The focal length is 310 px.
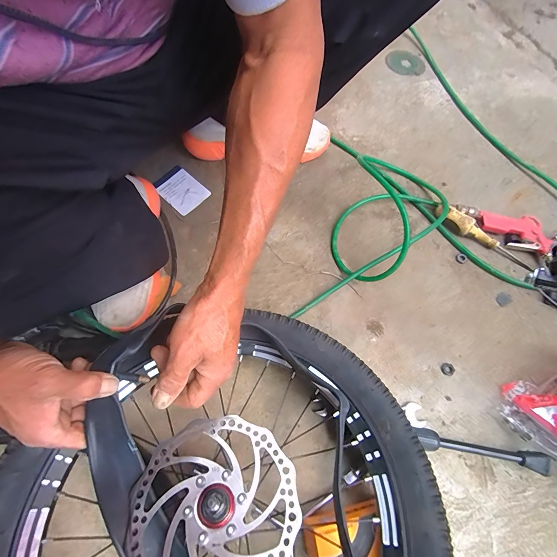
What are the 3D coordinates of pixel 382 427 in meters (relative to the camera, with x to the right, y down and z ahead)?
(0.119, 0.171, 0.358)

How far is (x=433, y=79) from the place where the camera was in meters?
0.75

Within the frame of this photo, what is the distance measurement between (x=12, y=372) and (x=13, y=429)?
2.04 inches

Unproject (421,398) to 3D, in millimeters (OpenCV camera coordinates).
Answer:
(207, 175, 454)

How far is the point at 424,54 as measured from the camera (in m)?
0.79

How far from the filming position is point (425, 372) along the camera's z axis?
0.47m

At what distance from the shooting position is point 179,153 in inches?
24.86

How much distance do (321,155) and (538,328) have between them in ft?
1.57

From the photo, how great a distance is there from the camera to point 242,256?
0.30 m

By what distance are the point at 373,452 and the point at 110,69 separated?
18.71 inches

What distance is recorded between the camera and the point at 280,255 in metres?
0.54

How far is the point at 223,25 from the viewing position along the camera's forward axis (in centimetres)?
35.1

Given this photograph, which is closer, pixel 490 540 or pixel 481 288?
pixel 490 540

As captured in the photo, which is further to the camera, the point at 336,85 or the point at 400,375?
the point at 400,375

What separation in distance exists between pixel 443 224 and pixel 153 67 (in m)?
0.50

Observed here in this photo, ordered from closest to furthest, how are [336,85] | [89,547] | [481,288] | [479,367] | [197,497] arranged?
[197,497] < [336,85] < [89,547] < [479,367] < [481,288]

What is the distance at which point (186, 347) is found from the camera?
285 mm

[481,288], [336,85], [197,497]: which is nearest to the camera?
[197,497]

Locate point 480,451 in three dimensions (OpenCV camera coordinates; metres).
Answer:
(0.271, 0.232, 0.418)

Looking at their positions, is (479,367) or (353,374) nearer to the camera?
(353,374)

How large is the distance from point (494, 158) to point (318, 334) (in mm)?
563

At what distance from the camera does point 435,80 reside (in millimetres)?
754

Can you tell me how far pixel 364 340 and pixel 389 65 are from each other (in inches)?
27.80
